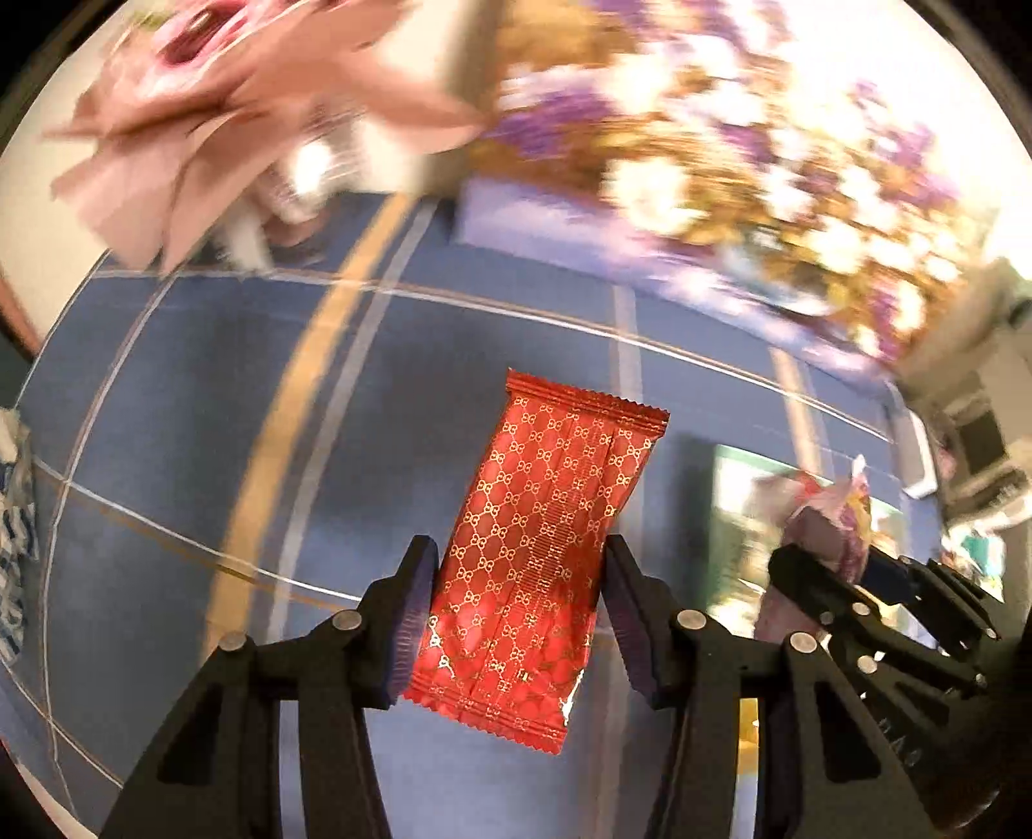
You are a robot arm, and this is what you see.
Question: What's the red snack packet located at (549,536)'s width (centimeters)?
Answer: 4.5 centimeters

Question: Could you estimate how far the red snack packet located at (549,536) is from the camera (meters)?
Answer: 0.115 meters

